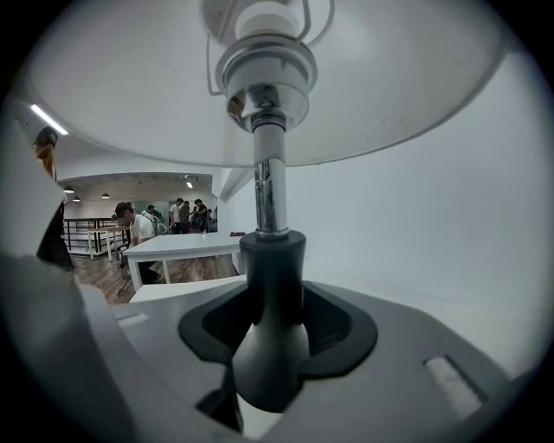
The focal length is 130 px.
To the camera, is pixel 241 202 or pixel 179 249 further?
pixel 241 202

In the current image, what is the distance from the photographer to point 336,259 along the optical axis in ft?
1.309

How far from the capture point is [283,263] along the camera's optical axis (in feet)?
0.235

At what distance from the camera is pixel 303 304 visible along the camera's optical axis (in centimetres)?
9.0

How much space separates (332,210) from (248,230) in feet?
3.361

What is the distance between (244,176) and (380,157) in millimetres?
1403

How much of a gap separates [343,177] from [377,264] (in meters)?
0.269

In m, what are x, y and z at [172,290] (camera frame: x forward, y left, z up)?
(0.264, 0.286, -0.193)

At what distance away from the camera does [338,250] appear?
39.2cm

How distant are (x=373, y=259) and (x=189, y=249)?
98.0cm

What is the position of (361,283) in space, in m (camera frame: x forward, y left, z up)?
(0.311, -0.230, -0.184)

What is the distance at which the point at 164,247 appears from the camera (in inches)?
29.32

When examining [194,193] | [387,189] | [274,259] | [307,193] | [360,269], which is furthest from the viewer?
[194,193]

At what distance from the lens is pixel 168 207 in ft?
11.231

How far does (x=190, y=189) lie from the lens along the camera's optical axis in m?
3.761

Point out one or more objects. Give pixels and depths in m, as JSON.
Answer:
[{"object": "chrome rod", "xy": [269, 195], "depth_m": 0.075}]

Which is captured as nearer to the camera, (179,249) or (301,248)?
(301,248)

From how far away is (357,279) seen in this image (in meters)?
0.322
